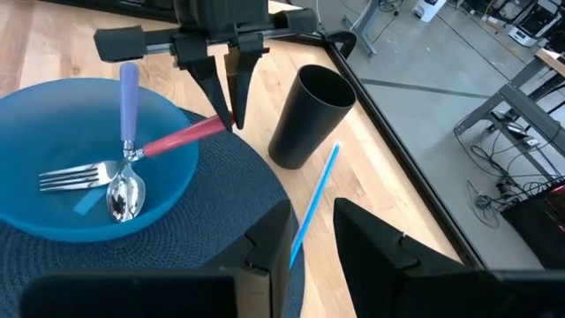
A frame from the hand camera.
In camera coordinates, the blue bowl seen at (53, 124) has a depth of 27.2 cm.
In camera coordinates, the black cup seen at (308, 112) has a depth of 32.2 cm.
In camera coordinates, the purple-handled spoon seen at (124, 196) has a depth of 27.3 cm.
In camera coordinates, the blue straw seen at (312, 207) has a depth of 37.5 cm.
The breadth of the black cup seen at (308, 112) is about 6.5 cm.
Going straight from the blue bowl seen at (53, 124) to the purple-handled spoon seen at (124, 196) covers 9.7 cm.
